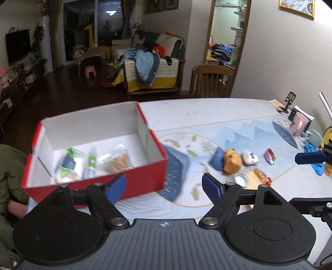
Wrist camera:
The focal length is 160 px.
Q: What is the true 3D distance from pixel (131,16) to the cotton-swab packet at pixel (116,160) (cm)? No need to be exact. Answer in a sentence.
A: My estimate is 484 cm.
Q: depth of the cotton-swab packet at pixel (116,160)
Report lengths in cm. No need to be exact. Tell me briefly.
A: 34 cm, roughly.
Q: Can you tell how far pixel (283,110) is from the camera (cm)? No need to be exact. Tell me briefly.
A: Close to 74 cm.
Q: Camera distance of pixel (41,106) (cm)? No need to be exact. Tell me briefly.
A: Maybe 190 cm.
Q: Say the depth of pixel (166,33). Report lengths in cm. No need to be exact. Answer in a sentence.
A: Pixel (166,33) sits about 221 cm away.
Q: Please determine whether pixel (256,147) is closer to the camera than pixel (131,16). True or false?
A: True.
